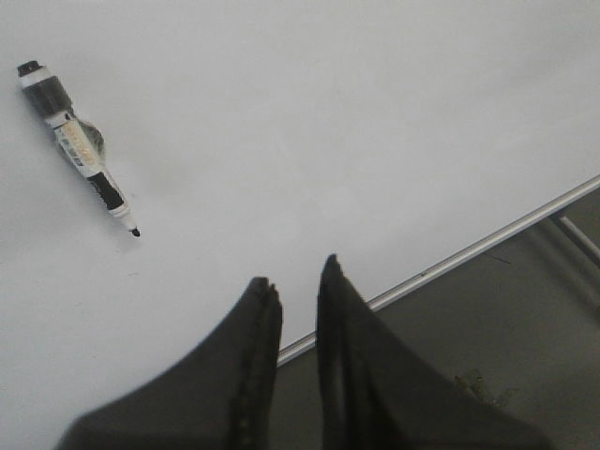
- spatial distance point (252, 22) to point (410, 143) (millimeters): 186
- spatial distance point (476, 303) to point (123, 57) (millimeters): 1144
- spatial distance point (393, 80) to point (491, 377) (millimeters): 987
